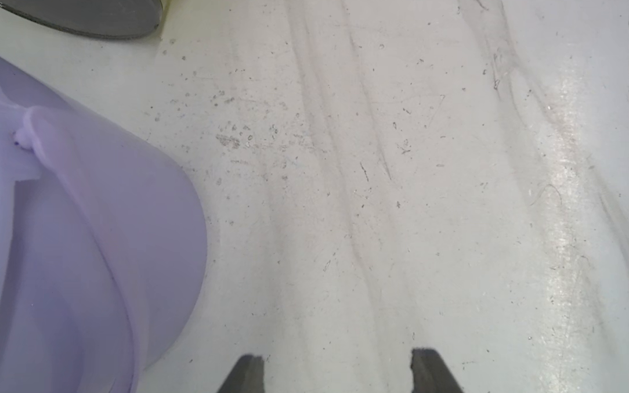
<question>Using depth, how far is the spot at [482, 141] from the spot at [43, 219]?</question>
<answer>Between the spot at [482, 141] and the spot at [43, 219], the distance is 23.5 cm.</answer>
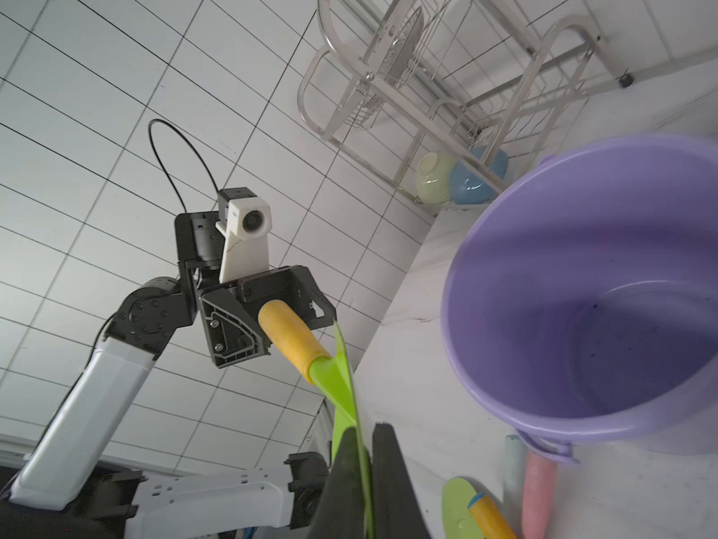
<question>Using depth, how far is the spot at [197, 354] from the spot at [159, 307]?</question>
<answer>Between the spot at [197, 354] and the spot at [159, 307], the distance is 36.9 cm.</answer>
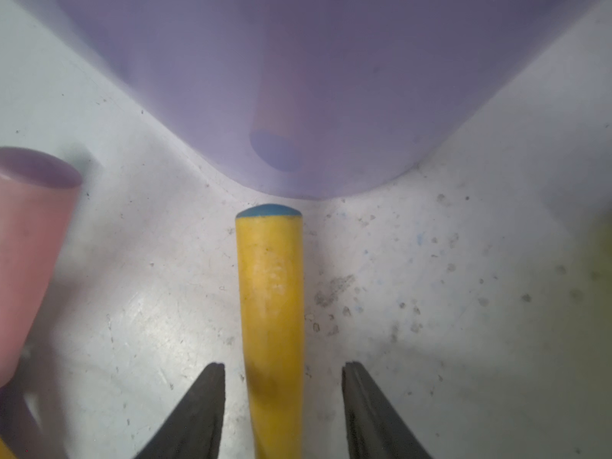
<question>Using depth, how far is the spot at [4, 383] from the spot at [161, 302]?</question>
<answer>Between the spot at [4, 383] and the spot at [161, 302], the distance is 7.3 cm.</answer>
